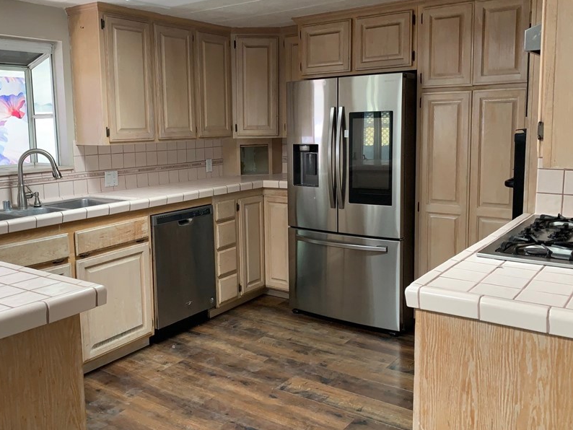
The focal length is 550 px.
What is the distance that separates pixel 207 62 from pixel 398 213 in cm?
185

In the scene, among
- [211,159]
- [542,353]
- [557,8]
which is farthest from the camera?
[211,159]

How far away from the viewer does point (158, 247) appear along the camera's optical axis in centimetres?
335

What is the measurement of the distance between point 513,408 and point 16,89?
3210mm

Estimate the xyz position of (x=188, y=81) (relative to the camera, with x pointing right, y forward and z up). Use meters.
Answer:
(-0.71, 3.92, 0.97)

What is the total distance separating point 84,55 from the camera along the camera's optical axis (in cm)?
333

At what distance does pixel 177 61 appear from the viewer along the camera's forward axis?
12.5 feet

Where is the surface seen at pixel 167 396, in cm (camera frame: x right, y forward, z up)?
(-60, 277, -92)

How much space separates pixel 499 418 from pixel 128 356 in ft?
7.87

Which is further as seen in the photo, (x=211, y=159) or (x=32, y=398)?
(x=211, y=159)

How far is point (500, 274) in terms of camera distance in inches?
59.7

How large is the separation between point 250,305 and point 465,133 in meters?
1.97

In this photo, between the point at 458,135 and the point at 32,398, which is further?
the point at 458,135

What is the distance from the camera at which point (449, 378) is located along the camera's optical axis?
1.42 m

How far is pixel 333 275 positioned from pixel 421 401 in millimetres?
2251

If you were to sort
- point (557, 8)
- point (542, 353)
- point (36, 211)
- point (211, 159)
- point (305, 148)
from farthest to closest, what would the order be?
point (211, 159) → point (305, 148) → point (36, 211) → point (557, 8) → point (542, 353)

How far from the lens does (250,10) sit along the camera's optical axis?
3.61 meters

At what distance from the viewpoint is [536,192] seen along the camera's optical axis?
232 centimetres

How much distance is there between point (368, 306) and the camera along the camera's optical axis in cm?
361

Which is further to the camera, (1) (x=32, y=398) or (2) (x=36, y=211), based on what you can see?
(2) (x=36, y=211)

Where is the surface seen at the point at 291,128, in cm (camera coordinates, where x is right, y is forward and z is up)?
(4, 375, 60)

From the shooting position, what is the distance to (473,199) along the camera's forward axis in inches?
135

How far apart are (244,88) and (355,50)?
3.31 ft
